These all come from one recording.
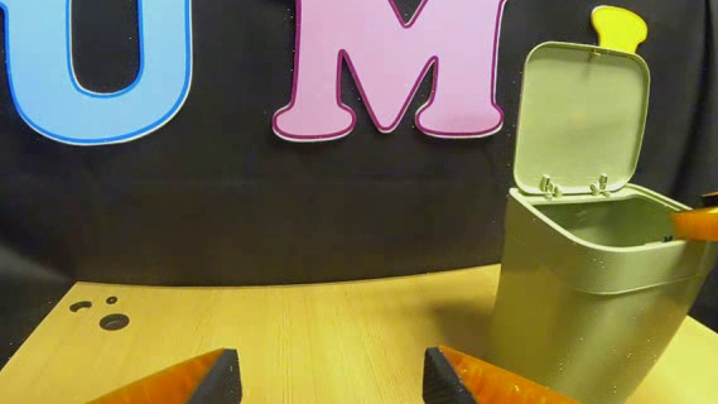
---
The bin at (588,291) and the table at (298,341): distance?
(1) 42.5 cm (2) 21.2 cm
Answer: 1
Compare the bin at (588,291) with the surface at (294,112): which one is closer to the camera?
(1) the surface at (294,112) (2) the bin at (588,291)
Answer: 2
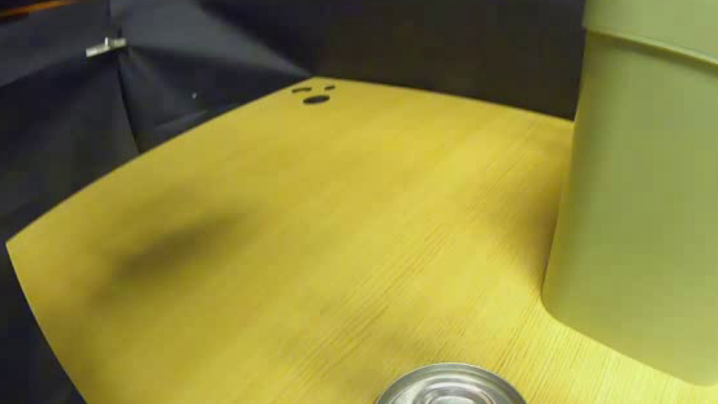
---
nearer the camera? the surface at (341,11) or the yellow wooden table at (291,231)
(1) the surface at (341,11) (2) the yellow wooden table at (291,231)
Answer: 2
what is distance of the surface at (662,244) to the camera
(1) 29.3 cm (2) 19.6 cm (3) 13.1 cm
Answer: 2
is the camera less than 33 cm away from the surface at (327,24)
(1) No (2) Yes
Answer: 1
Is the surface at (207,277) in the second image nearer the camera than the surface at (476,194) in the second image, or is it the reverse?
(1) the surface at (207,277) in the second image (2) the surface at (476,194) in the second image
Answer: 1
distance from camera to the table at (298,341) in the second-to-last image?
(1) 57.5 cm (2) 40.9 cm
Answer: 1
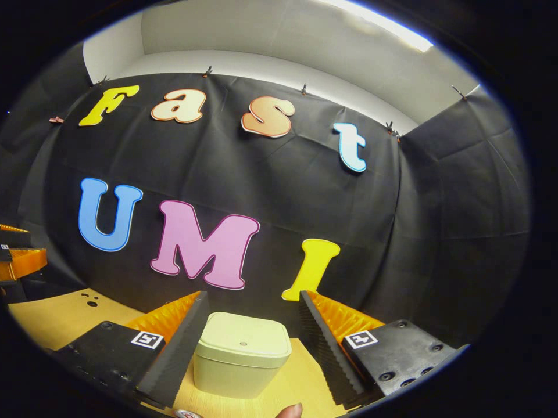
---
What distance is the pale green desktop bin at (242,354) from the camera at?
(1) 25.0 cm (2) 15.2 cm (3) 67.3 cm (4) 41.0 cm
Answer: 1
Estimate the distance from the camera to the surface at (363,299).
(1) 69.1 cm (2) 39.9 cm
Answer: 1
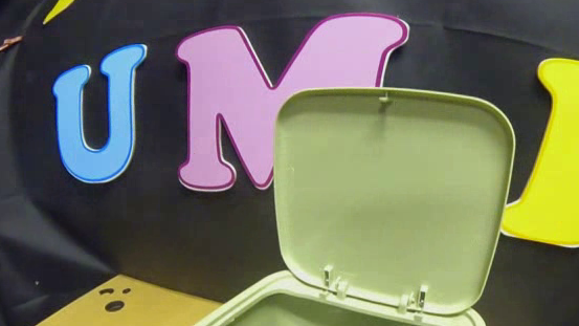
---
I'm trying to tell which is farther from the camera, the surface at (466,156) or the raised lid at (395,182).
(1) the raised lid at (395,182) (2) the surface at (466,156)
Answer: 1
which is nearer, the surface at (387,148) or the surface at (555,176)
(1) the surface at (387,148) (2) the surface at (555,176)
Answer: 1
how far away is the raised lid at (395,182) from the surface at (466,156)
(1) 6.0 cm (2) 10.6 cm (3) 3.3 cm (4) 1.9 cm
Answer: 1
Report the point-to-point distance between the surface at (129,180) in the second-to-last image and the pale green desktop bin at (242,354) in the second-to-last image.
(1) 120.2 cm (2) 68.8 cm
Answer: 2
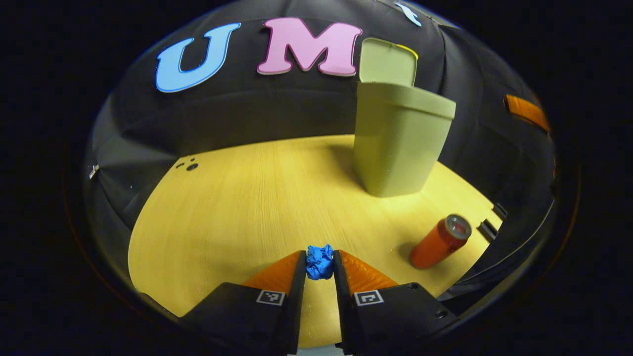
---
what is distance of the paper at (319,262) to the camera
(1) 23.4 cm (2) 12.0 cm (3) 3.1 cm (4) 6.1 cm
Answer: 2
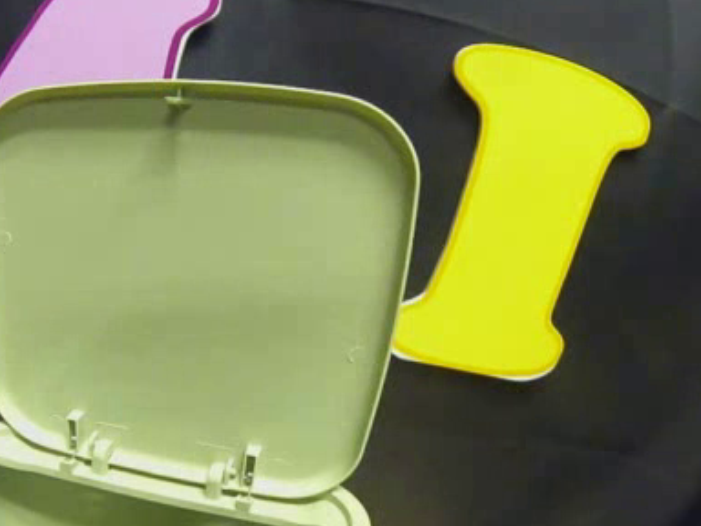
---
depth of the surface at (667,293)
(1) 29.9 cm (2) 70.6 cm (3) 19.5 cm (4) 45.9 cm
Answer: 4
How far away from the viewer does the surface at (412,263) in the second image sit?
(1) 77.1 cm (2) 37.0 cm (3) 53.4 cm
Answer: 2
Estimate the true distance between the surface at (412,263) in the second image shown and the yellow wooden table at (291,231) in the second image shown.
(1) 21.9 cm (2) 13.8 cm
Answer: 2
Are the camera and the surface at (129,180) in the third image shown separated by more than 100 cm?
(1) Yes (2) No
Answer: 2
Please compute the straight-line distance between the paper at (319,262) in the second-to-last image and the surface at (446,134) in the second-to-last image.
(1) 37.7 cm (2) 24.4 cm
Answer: 1
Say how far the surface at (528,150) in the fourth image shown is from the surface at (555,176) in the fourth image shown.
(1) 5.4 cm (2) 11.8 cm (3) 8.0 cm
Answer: 1
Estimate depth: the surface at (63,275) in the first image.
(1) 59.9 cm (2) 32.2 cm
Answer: 1
